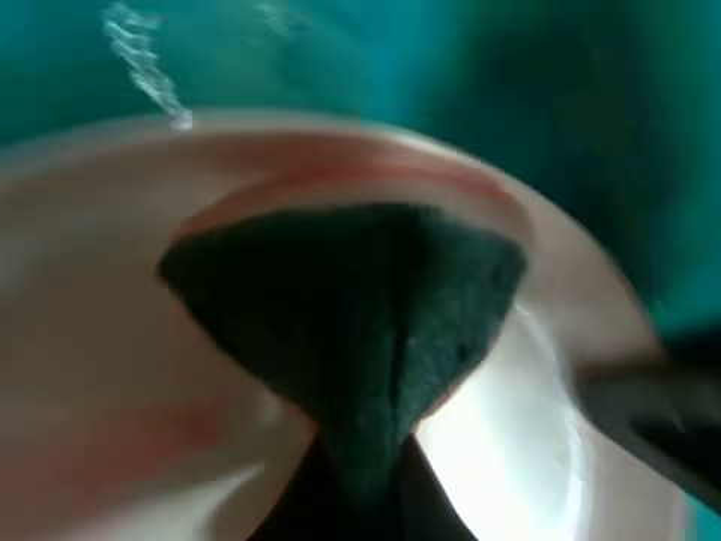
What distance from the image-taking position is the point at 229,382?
0.315 ft

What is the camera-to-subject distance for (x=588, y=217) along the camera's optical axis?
115 millimetres

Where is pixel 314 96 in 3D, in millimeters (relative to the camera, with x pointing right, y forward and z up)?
(-9, 92, 33)

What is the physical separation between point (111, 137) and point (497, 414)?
9.8 centimetres

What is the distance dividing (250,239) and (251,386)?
3.0 centimetres

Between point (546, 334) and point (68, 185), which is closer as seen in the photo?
point (68, 185)

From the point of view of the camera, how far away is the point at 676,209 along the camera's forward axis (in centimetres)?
12.2

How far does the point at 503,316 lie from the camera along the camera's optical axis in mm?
108

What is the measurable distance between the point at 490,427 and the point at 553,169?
0.06 metres

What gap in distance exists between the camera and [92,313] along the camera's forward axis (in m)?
0.09

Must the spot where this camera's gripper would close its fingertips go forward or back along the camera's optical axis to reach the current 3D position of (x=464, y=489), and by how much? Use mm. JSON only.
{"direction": "forward", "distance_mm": 20}

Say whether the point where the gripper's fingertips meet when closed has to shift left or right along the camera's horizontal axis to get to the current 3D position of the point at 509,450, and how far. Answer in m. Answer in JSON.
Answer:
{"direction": "right", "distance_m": 0.036}

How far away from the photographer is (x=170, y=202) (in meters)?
0.09

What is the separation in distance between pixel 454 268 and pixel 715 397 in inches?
2.08

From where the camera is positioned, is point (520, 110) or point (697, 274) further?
point (697, 274)

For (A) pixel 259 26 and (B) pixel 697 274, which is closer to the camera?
(A) pixel 259 26

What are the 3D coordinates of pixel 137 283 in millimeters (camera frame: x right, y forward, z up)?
(-40, 88, -2)

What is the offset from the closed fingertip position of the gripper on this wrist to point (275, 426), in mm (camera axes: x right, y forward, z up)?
(-17, 4, 2)

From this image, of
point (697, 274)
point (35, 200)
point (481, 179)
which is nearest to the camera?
point (35, 200)

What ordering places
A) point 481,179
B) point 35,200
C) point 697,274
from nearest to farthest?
point 35,200 < point 481,179 < point 697,274

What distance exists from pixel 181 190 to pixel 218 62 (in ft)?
0.08

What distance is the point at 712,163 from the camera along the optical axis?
4.80 inches

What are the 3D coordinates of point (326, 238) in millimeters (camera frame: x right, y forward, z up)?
(-6, 89, 6)

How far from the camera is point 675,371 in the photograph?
99 mm

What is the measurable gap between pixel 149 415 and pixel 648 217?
0.12 m

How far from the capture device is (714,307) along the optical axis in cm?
13.2

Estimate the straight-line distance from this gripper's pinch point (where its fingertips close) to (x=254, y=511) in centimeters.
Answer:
2.6
